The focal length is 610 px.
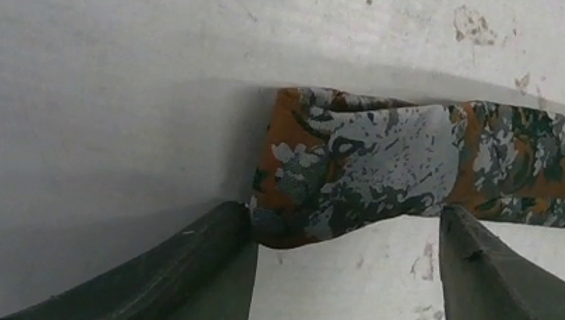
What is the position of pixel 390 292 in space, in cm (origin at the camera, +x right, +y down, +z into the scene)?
(3.6, 4.3, 19.5)

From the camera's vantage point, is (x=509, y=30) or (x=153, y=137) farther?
(x=509, y=30)

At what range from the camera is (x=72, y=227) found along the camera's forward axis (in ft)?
0.44

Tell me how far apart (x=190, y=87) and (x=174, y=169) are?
0.063 ft

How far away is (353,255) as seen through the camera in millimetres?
182

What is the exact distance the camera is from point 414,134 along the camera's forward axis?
0.17 meters

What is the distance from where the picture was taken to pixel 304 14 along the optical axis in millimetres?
151

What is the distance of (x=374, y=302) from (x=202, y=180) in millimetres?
77

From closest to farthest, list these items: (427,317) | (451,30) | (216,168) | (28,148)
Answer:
(28,148)
(216,168)
(451,30)
(427,317)

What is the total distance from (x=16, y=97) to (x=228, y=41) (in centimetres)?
4.6

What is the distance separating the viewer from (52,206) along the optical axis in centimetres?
13.1

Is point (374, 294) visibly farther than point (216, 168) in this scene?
Yes

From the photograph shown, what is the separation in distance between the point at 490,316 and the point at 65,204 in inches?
3.53

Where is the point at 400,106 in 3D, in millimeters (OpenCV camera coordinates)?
(35, -15, 173)

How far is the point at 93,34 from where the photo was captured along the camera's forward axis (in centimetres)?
12.6

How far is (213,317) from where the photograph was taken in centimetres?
11.5

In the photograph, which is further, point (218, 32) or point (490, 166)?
point (490, 166)

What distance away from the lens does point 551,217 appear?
0.23 meters

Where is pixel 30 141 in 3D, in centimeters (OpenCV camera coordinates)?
(-4.9, -0.4, 12.6)

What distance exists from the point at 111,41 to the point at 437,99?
100mm

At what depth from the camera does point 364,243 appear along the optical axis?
183 millimetres

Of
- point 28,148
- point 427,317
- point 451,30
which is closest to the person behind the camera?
point 28,148

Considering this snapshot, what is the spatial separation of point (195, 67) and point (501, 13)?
0.11 meters
